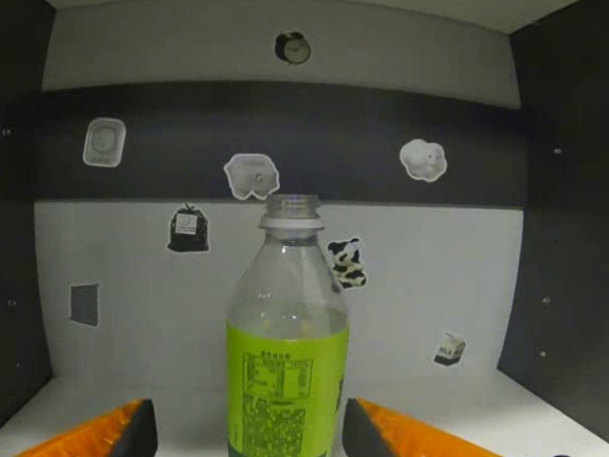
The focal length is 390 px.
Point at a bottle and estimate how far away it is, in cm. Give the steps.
Location: (284, 307)
Endpoints: (227, 352), (346, 352)
Size in the image = 346 - 227 = 119 px
Physical size ≈ 5.5 cm
Depth = focal length * physical size / size in the image = 390 * 5.5 / 119 = 18.0 cm
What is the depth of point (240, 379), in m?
0.171
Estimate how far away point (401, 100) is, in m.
0.323
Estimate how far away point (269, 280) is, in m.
0.171
